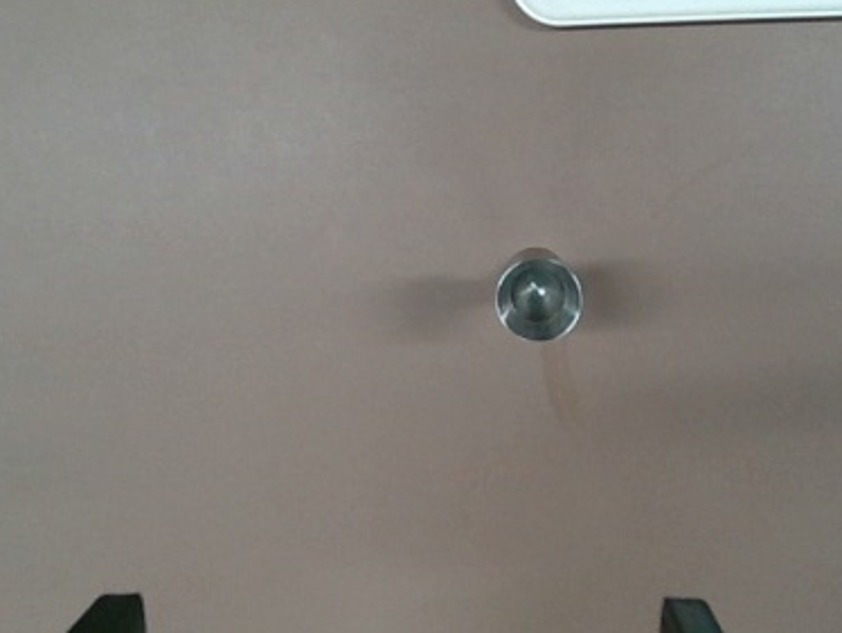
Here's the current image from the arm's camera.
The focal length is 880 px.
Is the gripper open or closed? The gripper is open.
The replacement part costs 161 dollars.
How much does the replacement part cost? The replacement part costs 161 dollars.
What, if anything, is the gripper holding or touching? The gripper isn't holding or touching anything.
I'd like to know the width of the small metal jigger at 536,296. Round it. 6 cm
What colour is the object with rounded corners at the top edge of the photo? White
